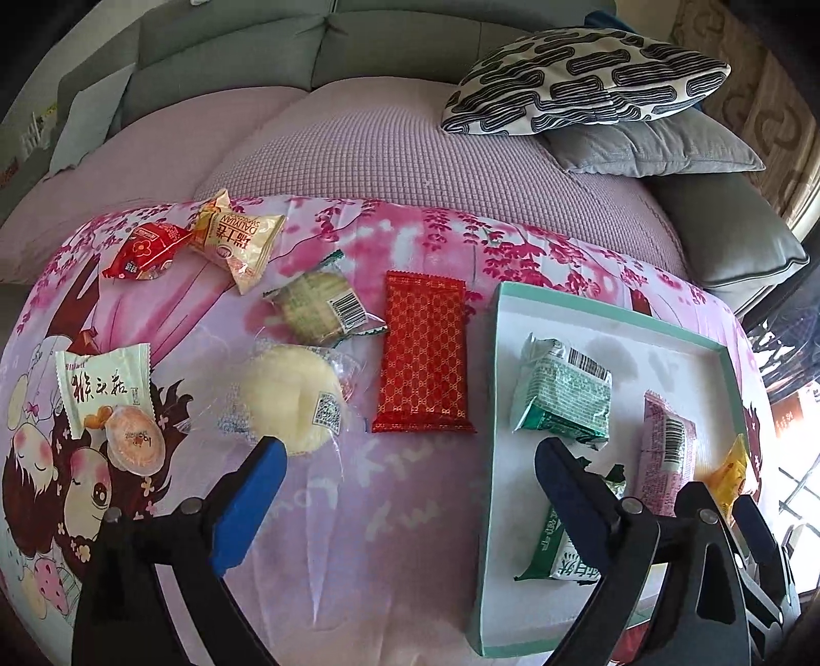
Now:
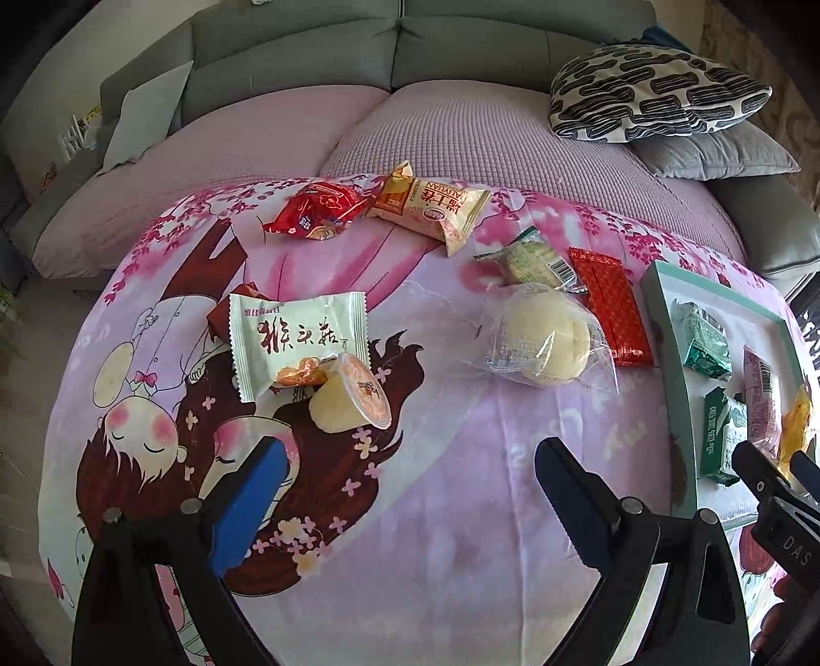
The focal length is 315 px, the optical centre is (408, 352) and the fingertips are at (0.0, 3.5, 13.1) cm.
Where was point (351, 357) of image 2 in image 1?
[128, 409]
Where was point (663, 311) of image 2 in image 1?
[492, 355]
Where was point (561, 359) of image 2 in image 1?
[283, 433]
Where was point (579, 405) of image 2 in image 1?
[338, 475]
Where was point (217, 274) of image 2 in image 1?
[78, 315]
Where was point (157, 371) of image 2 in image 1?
[38, 403]
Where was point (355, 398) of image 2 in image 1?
[117, 449]
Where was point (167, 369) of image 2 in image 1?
[43, 402]
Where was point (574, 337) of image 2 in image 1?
[299, 409]
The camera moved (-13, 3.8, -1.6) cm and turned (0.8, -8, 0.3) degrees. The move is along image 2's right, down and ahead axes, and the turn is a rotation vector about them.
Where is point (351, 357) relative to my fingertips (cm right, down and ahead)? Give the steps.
In image 1: (128, 409)
Lens distortion: too large to triangulate
Depth ~ 18.2 cm
Right of the camera = (x - centre x) * depth / focal length = (351 - 408) * 18.2 / 315 = -3.3 cm
Down from the camera = (y - centre y) * depth / focal length = (357 - 352) * 18.2 / 315 = 0.3 cm
From the fingertips = (right, down, depth) - fingertips = (-3.3, 0.3, 18.2) - (0.0, 3.5, 13.1) = (-3.3, -3.2, 5.1) cm
Would the fingertips close on that exact spot? no
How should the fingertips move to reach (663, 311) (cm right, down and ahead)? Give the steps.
In image 1: (492, 355)
Lens distortion: too large to triangulate
Depth ~ 19.1 cm
Right of the camera ~ 20.6 cm
Down from the camera ~ -3.3 cm
From the fingertips = (right, down, depth) - fingertips = (20.6, -3.3, 19.1) - (0.0, 3.5, 13.1) = (20.6, -6.8, 6.0) cm
Would the fingertips close on that exact spot? no
